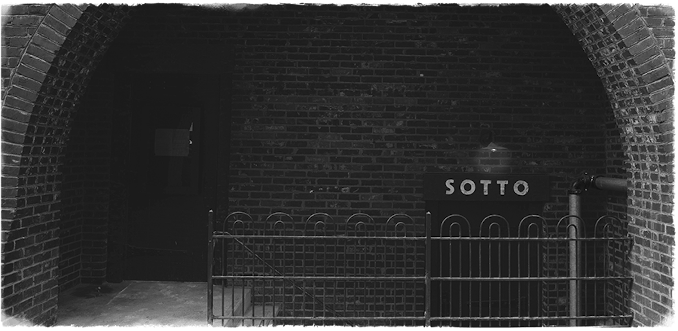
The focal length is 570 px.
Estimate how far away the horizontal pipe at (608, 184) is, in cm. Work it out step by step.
Opposite edges: (593, 182), (627, 185)
Physical size ≈ 36.8 cm
Size in pixels = √((627 − 593)² + (185 − 182)²) = 34 px
Depth = focal length × physical size / size in pixels = 570 × 36.8 / 34 = 616.9 cm
